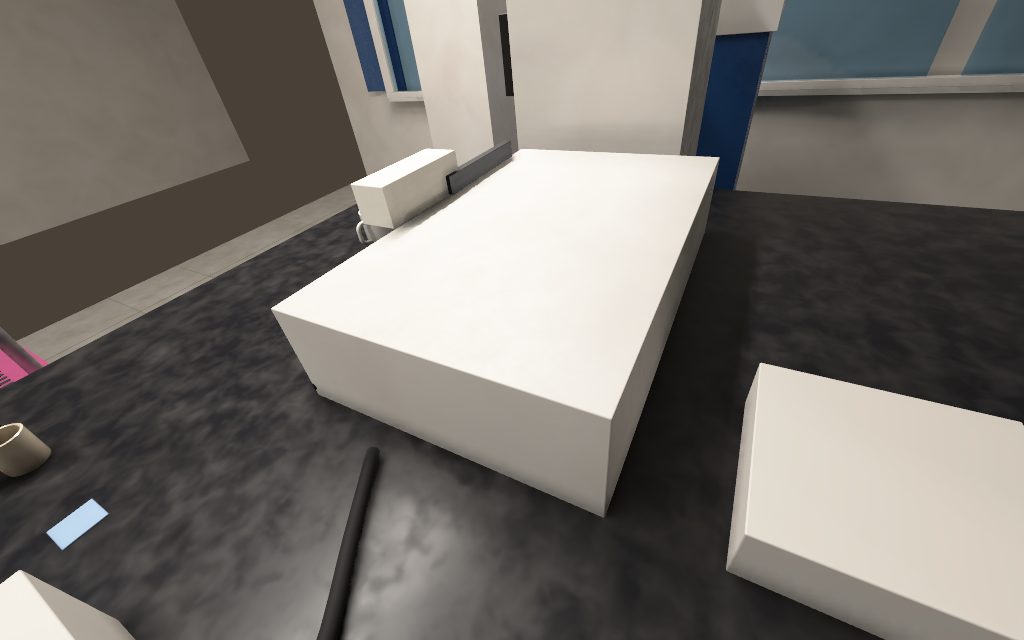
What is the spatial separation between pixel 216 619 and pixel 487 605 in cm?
29.2

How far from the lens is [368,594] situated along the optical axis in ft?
1.45

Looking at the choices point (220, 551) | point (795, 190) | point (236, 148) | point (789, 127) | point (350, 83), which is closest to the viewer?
point (220, 551)

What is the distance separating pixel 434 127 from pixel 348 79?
1.84 meters

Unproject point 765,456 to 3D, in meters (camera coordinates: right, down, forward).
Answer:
(0.272, 0.147, 0.439)

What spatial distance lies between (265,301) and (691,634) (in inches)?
39.41

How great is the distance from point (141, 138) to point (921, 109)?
6.84m

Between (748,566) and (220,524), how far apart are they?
24.38 inches

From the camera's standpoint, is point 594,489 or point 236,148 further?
point 236,148

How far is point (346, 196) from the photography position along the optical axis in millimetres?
4042

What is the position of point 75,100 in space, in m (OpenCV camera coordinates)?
(-4.386, -2.206, 4.108)

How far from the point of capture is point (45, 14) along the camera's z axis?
3.82m

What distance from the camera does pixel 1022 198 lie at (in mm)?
2131

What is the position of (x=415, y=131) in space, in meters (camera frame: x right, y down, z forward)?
(-0.867, -1.694, 3.674)

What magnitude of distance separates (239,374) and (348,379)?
1.007ft

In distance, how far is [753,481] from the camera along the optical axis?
1.372 feet

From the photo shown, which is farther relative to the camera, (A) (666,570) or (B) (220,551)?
(B) (220,551)

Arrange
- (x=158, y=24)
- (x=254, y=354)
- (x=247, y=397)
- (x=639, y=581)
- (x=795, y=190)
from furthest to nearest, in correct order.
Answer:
(x=158, y=24) > (x=795, y=190) > (x=254, y=354) > (x=247, y=397) > (x=639, y=581)

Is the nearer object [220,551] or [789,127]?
[220,551]

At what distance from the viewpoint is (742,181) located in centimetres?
268.8

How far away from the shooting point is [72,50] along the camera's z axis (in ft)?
13.19

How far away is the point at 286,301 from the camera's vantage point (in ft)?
1.96

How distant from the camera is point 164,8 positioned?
4547 millimetres
